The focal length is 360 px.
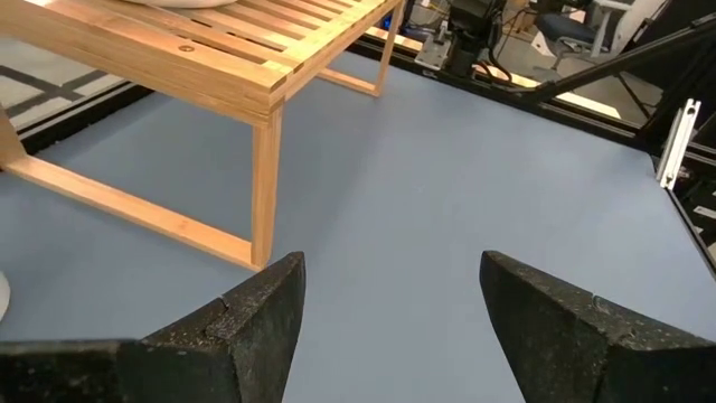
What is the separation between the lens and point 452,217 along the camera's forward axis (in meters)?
0.41

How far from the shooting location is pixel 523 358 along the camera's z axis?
0.08 m

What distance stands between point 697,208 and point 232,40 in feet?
2.80

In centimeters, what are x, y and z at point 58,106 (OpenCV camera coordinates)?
(-30.7, -9.9, 36.3)

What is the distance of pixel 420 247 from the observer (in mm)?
363

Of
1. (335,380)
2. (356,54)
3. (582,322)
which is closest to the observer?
(582,322)

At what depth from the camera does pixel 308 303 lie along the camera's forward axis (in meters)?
0.29

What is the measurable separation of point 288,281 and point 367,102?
504 mm

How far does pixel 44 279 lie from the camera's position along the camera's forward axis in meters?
0.26

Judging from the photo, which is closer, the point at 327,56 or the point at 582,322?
the point at 582,322

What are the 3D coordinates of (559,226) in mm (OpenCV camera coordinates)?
(241, 26, 438)

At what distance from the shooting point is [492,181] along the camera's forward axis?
1.560 ft

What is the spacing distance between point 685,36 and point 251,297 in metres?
0.74

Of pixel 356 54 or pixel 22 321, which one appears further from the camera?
pixel 356 54

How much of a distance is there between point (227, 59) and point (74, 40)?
0.297 ft

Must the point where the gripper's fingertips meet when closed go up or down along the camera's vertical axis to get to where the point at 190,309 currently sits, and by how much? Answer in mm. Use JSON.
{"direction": "down", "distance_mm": 58}

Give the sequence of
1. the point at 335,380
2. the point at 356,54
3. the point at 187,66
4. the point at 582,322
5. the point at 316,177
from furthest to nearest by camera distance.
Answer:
the point at 356,54
the point at 316,177
the point at 335,380
the point at 187,66
the point at 582,322

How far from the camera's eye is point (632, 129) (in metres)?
0.66

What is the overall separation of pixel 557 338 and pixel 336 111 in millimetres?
479

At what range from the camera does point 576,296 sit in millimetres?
75

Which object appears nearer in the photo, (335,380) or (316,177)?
(335,380)

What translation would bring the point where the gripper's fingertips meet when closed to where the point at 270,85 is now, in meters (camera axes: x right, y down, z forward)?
(-0.058, -0.082, 0.082)

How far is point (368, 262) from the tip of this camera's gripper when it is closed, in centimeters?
22.8

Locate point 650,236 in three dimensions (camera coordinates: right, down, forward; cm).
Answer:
(37.4, 4.1, 46.4)

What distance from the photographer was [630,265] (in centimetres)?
41.2

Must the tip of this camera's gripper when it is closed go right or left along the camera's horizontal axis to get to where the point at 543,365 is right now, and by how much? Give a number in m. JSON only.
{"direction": "right", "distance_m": 0.029}

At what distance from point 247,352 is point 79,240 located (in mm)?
299
